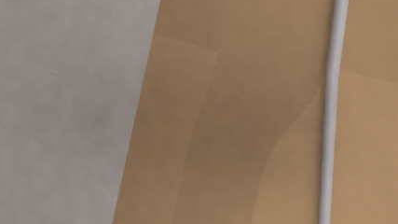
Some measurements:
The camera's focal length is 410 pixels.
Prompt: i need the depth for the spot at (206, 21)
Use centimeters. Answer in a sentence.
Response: The spot at (206, 21) sits 19.3 cm from the camera.

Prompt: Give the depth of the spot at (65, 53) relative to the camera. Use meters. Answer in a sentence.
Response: From where the picture was taken, the spot at (65, 53) is about 0.200 m away.

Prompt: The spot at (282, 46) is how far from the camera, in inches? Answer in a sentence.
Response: The distance between the lens and the spot at (282, 46) is 7.7 in.

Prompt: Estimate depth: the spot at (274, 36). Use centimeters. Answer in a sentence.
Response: Measured from the camera, the spot at (274, 36) is 19.4 cm away.

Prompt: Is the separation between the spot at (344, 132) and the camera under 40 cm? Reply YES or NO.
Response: YES

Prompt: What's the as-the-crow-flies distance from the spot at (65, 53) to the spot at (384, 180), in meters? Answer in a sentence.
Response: The segment joining the spot at (65, 53) and the spot at (384, 180) has a length of 0.175 m.

